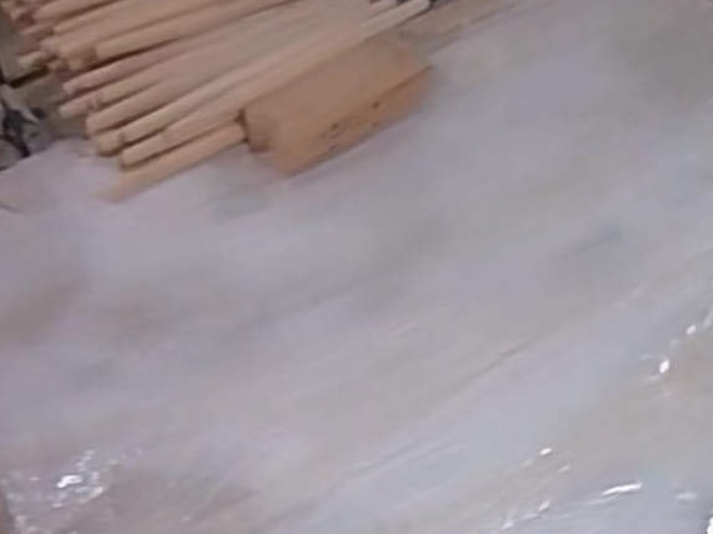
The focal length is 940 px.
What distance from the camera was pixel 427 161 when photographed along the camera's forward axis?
1.031 m

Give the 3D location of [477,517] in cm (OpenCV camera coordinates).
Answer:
(9.7, 20.2, 77.3)

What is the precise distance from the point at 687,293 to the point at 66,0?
0.761 meters

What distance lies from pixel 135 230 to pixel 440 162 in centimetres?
33.8

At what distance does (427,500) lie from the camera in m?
0.783

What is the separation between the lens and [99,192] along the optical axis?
39.76 inches

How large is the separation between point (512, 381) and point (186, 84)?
0.480 metres

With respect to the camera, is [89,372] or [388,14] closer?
[89,372]

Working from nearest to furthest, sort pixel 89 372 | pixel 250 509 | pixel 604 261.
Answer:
pixel 250 509 < pixel 89 372 < pixel 604 261

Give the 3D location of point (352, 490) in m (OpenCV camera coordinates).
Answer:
(-0.004, 0.186, 0.787)

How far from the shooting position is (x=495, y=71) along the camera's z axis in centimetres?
114.9

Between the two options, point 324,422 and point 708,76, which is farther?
point 708,76

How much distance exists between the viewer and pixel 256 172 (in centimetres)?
102.4

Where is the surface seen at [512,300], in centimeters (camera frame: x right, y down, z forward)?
(15.0, 3.2, 92.5)

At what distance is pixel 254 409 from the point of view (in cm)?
83.3

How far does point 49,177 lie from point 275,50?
293 mm

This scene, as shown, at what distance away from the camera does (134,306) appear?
2.930 feet

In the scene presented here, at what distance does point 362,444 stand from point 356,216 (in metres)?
0.260

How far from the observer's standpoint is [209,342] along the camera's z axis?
87.7 cm

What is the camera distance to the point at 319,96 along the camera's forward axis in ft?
3.358

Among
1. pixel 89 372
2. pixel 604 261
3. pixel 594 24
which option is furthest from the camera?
pixel 594 24

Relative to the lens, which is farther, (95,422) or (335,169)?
(335,169)

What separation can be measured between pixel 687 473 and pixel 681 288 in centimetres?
19.7
